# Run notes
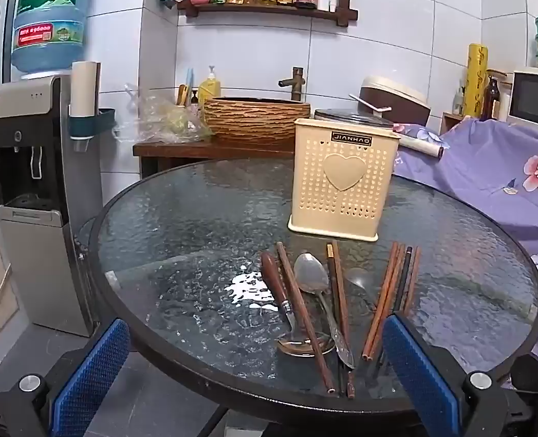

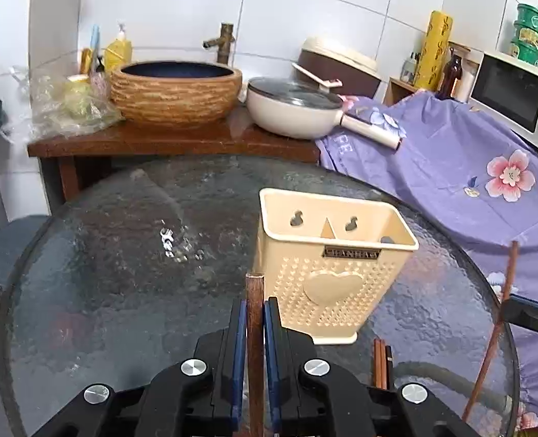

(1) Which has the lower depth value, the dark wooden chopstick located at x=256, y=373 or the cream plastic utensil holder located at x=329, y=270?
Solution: dark wooden chopstick
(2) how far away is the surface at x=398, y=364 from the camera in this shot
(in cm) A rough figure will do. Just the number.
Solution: 33
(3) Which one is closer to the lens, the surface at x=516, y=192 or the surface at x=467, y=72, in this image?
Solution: surface at x=516, y=192
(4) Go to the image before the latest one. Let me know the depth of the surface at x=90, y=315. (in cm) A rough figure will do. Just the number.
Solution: 101
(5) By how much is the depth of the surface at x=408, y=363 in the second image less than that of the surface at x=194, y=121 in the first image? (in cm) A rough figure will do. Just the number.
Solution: 70
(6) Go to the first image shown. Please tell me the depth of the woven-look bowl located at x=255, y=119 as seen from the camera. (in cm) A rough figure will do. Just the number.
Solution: 96
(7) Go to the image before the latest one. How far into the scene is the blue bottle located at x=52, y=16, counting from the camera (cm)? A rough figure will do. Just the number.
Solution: 63
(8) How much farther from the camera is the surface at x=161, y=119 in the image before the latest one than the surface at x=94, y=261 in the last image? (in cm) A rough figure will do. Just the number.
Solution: 61
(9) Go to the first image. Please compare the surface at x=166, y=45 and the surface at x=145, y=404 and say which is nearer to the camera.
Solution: surface at x=145, y=404
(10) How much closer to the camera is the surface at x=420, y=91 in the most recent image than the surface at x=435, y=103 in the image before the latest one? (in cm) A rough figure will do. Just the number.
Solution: 26
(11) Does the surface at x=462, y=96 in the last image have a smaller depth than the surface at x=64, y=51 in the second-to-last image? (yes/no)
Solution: No
